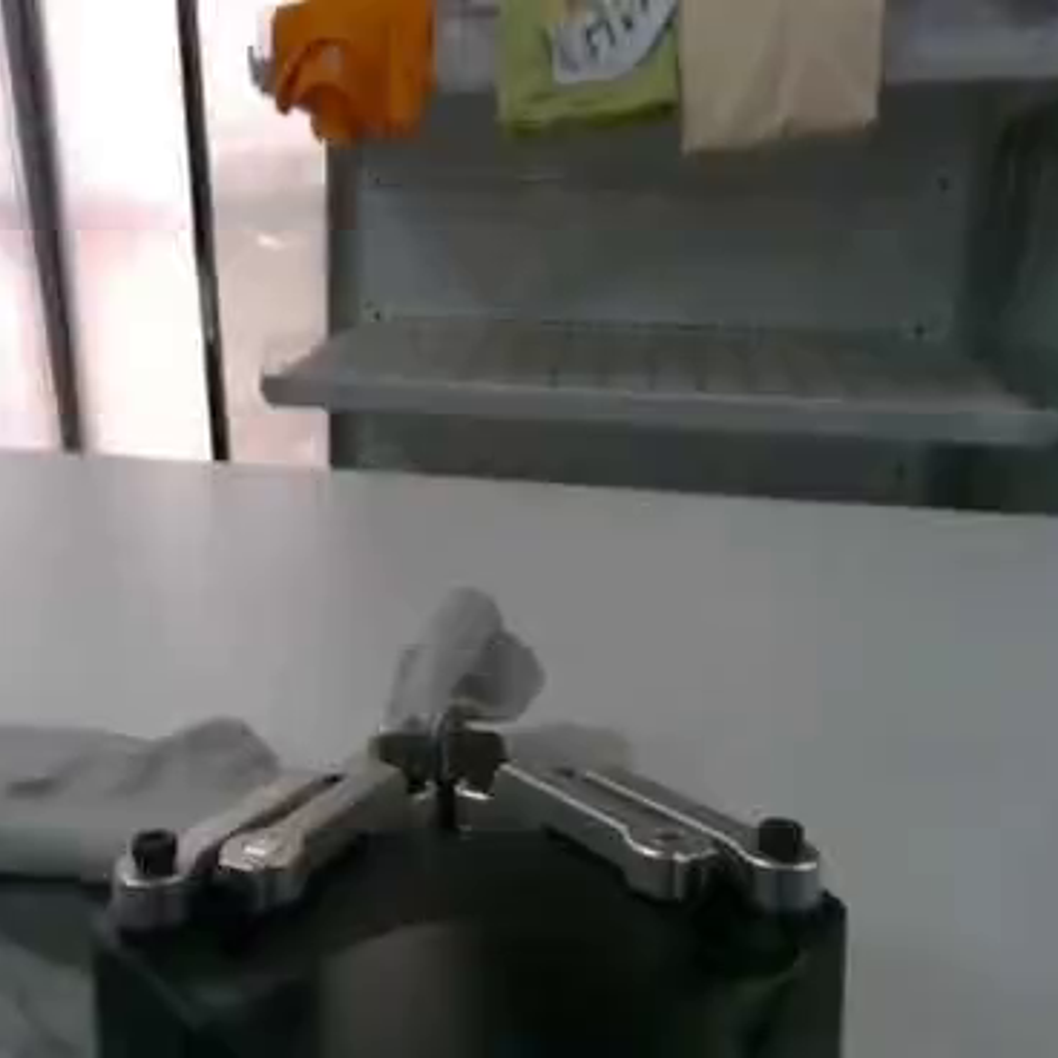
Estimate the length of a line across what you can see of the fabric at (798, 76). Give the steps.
Actual span: about 19.1 cm
Edge pixels: (682, 76), (881, 76)
Span in the image = 881 - 682 = 199 px
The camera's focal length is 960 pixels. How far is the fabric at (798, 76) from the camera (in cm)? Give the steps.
Depth = focal length * actual span / span in the image = 960 * 19.1 / 199 = 92.1 cm
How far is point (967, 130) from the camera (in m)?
1.234
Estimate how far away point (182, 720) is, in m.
0.357
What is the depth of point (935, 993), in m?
0.238
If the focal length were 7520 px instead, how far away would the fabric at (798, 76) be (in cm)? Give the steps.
Depth = focal length * actual span / span in the image = 7520 * 19.1 / 199 = 721.8 cm
